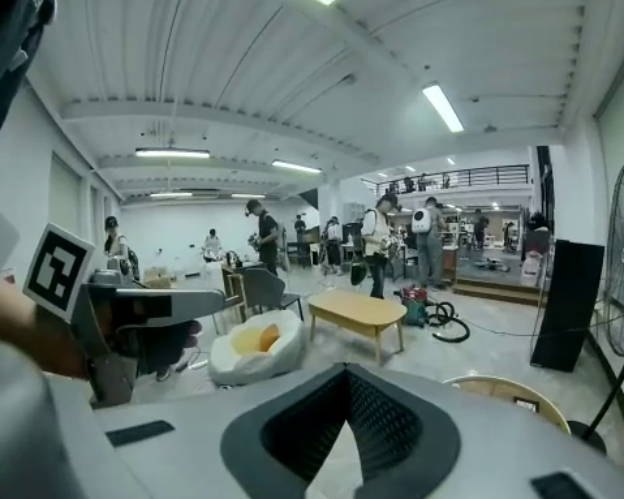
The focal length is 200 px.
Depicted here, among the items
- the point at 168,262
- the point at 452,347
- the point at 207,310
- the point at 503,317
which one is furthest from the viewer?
the point at 168,262

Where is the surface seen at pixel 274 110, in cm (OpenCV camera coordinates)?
(-63.2, -213.0, 277.0)

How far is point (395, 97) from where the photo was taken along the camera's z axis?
2265 millimetres

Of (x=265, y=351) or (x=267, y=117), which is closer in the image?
(x=265, y=351)

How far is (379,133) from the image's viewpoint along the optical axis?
3387 millimetres

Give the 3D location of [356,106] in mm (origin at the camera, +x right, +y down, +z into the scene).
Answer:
(587, -2170, 2613)

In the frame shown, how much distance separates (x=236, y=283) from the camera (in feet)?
8.463

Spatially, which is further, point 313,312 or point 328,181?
point 328,181

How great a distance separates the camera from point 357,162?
4.633 meters

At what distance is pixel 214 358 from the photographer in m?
1.497

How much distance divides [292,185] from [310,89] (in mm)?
4127

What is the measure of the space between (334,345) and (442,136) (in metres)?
4.103

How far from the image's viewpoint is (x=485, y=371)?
107.2 centimetres

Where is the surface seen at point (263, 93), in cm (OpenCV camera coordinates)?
(-70.7, -209.5, 234.1)

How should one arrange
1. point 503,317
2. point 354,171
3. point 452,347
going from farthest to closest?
point 354,171 > point 503,317 > point 452,347

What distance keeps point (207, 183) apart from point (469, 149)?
22.827ft

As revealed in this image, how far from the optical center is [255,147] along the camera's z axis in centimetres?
411.4

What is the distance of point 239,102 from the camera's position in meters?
2.506

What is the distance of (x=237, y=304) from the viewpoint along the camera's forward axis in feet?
7.826

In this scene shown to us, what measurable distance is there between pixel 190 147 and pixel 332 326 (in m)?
4.424

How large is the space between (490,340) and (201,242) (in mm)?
7745

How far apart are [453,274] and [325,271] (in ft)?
10.839
